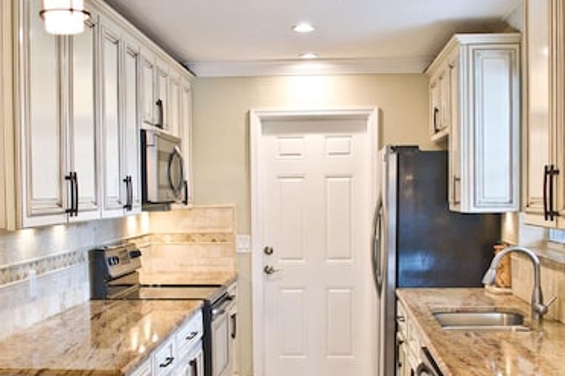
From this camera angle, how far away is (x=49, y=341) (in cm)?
252

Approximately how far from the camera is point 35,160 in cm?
235

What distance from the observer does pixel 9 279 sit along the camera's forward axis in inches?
105

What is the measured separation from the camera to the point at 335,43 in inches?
167

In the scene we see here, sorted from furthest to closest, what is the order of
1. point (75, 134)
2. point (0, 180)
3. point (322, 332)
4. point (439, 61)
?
point (322, 332)
point (439, 61)
point (75, 134)
point (0, 180)

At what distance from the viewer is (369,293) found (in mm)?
4819

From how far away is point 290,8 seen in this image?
11.2ft

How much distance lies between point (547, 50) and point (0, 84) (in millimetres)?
1904

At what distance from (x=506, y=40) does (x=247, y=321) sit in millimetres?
2751

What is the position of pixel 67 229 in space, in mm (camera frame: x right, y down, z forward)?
(-1127, 219, 3269)

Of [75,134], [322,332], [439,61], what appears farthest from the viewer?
[322,332]

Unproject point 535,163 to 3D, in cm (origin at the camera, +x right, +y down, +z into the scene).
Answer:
(93, -9, 231)

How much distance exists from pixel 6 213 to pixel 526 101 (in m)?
1.98

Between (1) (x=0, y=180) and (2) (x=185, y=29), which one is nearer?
(1) (x=0, y=180)

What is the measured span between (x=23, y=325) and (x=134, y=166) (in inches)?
43.2

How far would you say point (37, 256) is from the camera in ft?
9.55

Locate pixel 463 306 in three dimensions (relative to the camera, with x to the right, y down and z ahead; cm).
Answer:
(95, 62, 321)

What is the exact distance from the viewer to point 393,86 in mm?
4768

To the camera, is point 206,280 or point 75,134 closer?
point 75,134

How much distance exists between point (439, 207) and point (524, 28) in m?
1.55

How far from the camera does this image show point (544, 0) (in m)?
2.24

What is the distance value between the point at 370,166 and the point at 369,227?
0.47m
